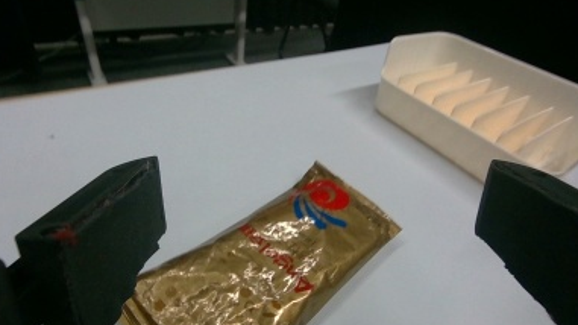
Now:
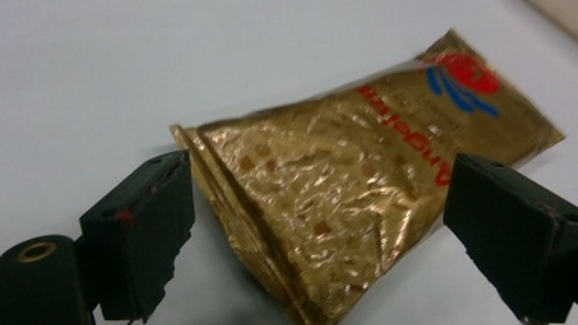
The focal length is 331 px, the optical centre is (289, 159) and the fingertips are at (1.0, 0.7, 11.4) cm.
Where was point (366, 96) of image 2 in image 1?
[246, 233]
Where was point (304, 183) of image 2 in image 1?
[200, 311]
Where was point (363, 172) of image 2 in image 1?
[241, 294]
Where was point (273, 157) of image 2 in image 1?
[179, 295]
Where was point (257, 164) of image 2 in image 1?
[167, 304]
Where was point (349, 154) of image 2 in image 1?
[232, 282]
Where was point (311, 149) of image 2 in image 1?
[206, 284]
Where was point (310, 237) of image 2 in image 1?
out of view
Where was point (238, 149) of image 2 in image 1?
[153, 295]
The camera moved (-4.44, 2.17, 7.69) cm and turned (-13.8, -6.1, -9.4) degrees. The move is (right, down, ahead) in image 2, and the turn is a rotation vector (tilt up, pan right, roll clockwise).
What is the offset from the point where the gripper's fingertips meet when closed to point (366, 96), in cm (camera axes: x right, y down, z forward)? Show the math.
Match in image 1: (246, 233)
Lens distortion: small
Without the rotation = (246, 233) rotated by (13.8, 6.1, 9.4) degrees = (277, 147)
Disparity in x = 277 - 366 = -89 px
Pixels from centre = 277 - 289 = -12 px
Depth = (focal length * move right - pixels from centre * move ahead) / disparity = (331 * (-4.44) - (-12) * 7.69) / (-89) = (-1469.64 - (-92.28)) / (-89) = -1377.36 / (-89) = 15.5 cm
Right of the camera = (x - centre x) * depth / focal length = (366 - 289) * 15.5 / 331 = 3.6 cm
Down from the camera = (y - centre y) * depth / focal length = (96 - 159) * 15.5 / 331 = -3.0 cm
Offset = (right, down, depth) - fingertips = (3.6, -3.0, 15.5) - (1.0, 0.7, 11.4) = (2.6, -3.7, 4.1) cm
Between the fingers? no
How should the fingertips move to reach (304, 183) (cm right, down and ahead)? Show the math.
Match in image 1: (200, 311)
Lens distortion: small
Without the rotation = (200, 311) rotated by (13.8, 6.1, 9.4) degrees = (227, 208)
Disparity in x = 227 - 304 = -77 px
Pixels from centre = 227 - 289 = -62 px
Depth = (focal length * move right - pixels from centre * move ahead) / disparity = (331 * (-4.44) - (-62) * 7.69) / (-77) = (-1469.64 - (-476.78)) / (-77) = -992.86 / (-77) = 12.9 cm
Right of the camera = (x - centre x) * depth / focal length = (304 - 289) * 12.9 / 331 = 0.6 cm
Down from the camera = (y - centre y) * depth / focal length = (183 - 159) * 12.9 / 331 = 0.9 cm
Offset = (right, down, depth) - fingertips = (0.6, 0.9, 12.9) - (1.0, 0.7, 11.4) = (-0.4, 0.2, 1.5) cm
Between the fingers? maybe
